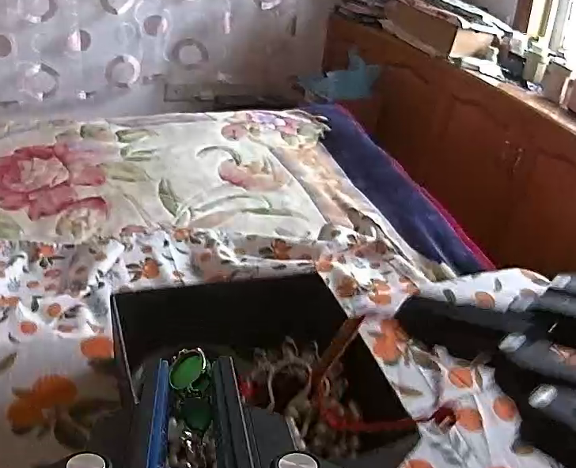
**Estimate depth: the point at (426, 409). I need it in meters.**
around 0.299 m

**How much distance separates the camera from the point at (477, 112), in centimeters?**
around 152.3 cm

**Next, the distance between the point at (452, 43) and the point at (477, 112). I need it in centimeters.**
around 27.2 cm

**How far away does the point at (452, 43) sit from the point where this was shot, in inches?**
around 62.1 in

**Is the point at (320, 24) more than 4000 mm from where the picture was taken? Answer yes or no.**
no

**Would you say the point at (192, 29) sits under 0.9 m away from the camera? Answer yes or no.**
no

